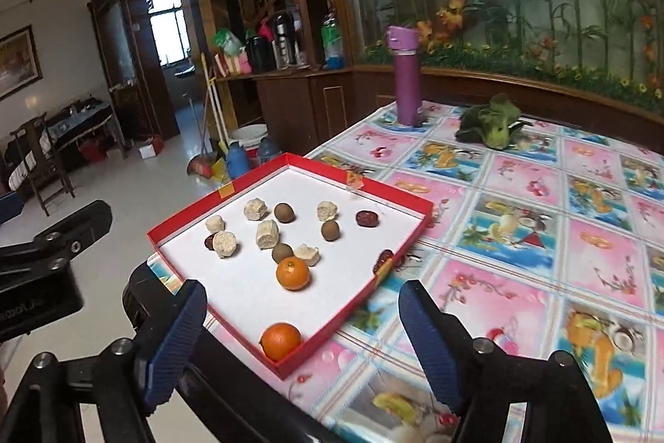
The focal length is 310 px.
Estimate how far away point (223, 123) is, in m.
2.22
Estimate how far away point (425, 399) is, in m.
0.18
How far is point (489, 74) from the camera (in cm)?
109.6
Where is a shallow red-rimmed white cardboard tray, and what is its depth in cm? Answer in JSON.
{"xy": [246, 297], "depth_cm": 29.4}
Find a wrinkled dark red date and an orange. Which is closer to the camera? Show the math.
Wrinkled dark red date: at (365, 218), depth ≈ 35.8 cm
Orange: at (293, 277), depth ≈ 28.3 cm
Compare the depths: 28.3 < 35.8
Closer: orange
